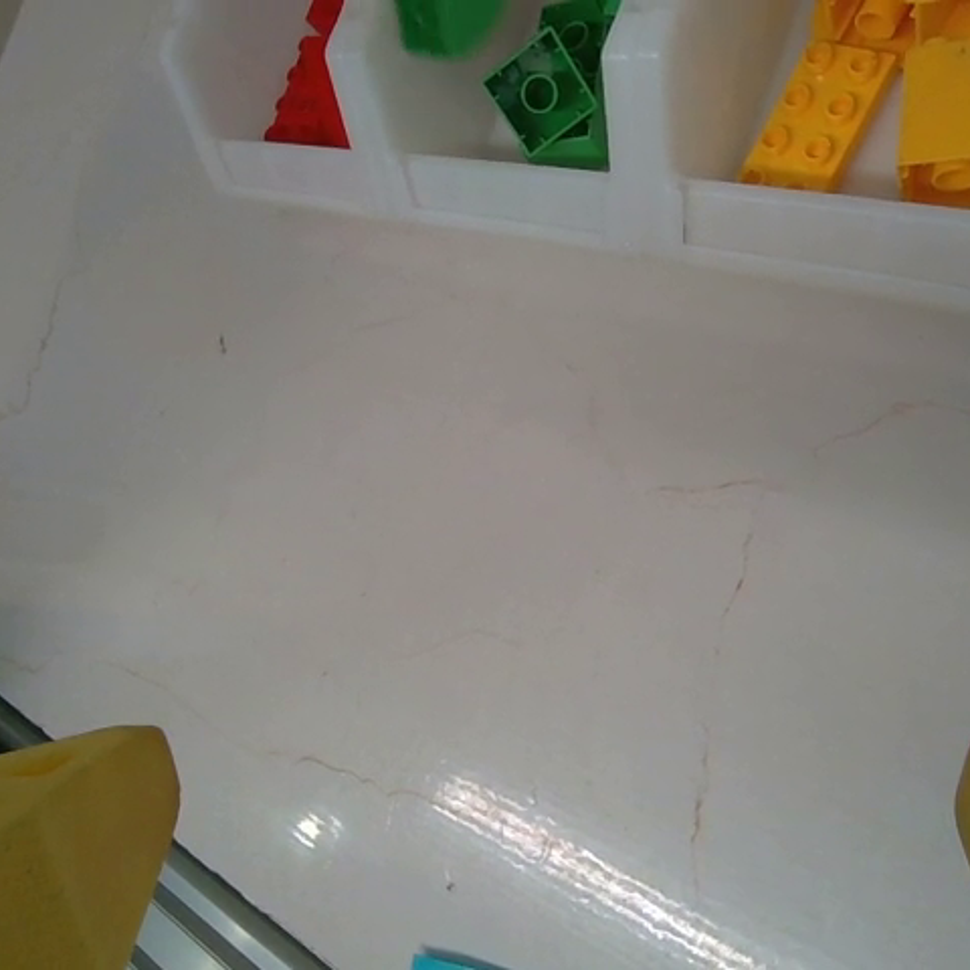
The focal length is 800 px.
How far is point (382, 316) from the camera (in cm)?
36.1
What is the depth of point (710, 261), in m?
0.253
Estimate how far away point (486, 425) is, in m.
0.323
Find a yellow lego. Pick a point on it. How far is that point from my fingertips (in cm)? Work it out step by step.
Where the fingertips would meet: at (567, 768), depth ≈ 9.4 cm
Yellow lego: at (823, 116), depth ≈ 26.6 cm
Forward = object depth - fingertip depth = 26.6 - 9.4 = 17.2 cm
Right of the fingertips ≈ 8.9 cm
Down from the fingertips ≈ -15.8 cm
Total distance = √(forward² + right² + down²) = √(17.2² + 8.9² + (-15.8)²) = 25.0 cm
